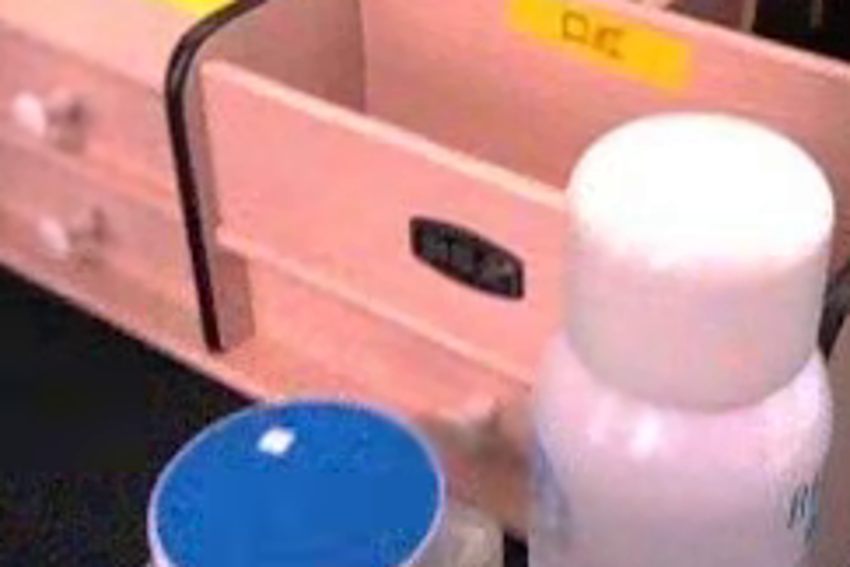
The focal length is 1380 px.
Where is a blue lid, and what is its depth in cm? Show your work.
Position in the image: (288, 498)
Opposite edges: (155, 504), (438, 504)
Span in pixels = 438 - 155 = 283 px
Real span ~ 5.2 cm
Depth = focal length * real span / span in pixels = 1380 * 5.2 / 283 = 25.4 cm
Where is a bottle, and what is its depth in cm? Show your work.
Position in the image: (683, 411)
Opposite edges: (534, 505), (813, 514)
Span in pixels = sqrt((813 - 534)**2 + (514 - 505)**2) = 279 px
Real span ~ 4.0 cm
Depth = focal length * real span / span in pixels = 1380 * 4.0 / 279 = 19.8 cm
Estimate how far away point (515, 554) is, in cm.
31.9
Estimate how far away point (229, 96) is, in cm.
31.7
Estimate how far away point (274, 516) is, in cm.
25.0
